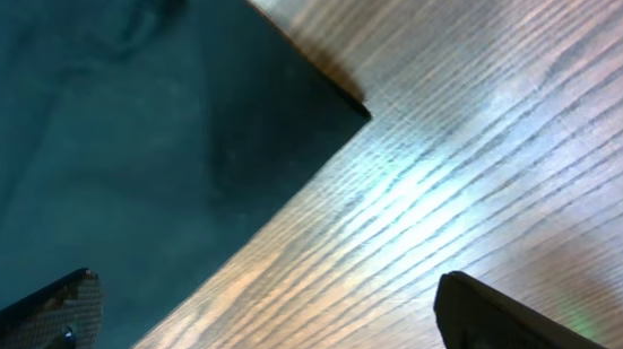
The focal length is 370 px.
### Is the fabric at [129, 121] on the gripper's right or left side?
left

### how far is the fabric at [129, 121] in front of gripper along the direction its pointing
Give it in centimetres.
10.0

